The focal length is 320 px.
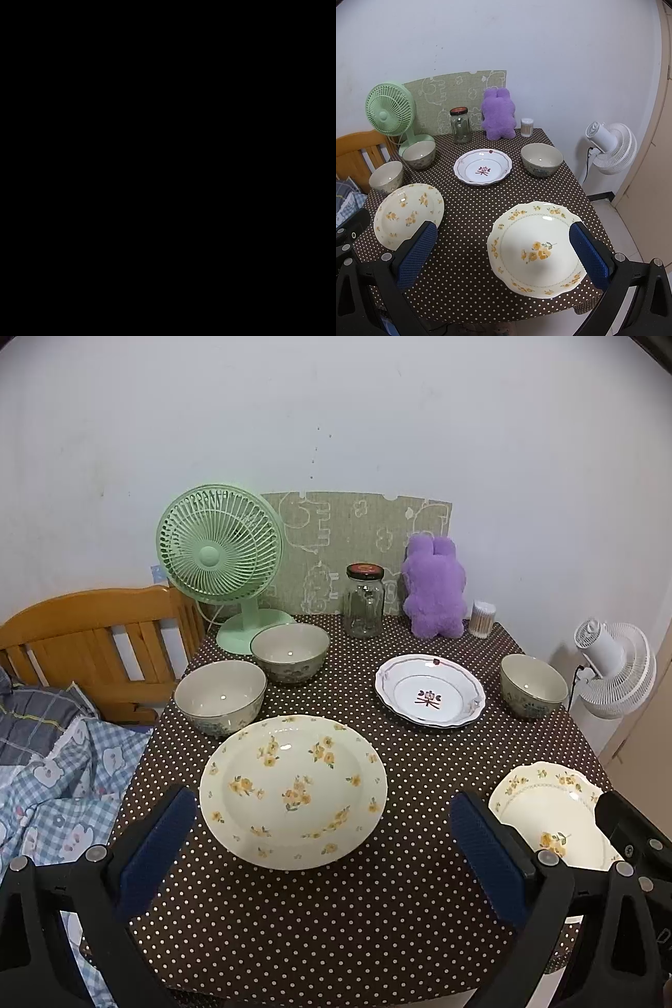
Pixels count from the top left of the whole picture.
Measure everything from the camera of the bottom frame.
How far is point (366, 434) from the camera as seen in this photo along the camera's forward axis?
0.507 metres

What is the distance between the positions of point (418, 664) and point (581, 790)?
33.3 centimetres

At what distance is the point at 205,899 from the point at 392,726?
0.326 m

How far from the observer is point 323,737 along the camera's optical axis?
0.387 metres

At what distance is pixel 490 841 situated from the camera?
76 mm

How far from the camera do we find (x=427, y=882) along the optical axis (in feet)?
0.850

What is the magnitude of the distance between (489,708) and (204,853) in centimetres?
46.0

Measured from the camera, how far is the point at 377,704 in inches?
18.89

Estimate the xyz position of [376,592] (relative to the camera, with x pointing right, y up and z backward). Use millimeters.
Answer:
(77, 147, -579)

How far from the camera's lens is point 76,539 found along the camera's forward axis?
543 millimetres

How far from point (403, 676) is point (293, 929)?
40.4 cm

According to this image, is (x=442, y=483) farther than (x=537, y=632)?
No

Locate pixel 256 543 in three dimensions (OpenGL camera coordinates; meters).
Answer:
(-0.116, 0.191, -0.433)

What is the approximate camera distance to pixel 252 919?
22.4 centimetres

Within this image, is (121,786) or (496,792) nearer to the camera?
(496,792)

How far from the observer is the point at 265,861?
0.248m

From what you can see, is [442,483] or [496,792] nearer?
[496,792]

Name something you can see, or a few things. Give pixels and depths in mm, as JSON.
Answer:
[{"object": "counter", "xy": [319, 915], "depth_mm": 232}, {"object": "green fan", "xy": [220, 553], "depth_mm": 432}, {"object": "round yellow-flower plate", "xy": [294, 791], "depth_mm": 345}]
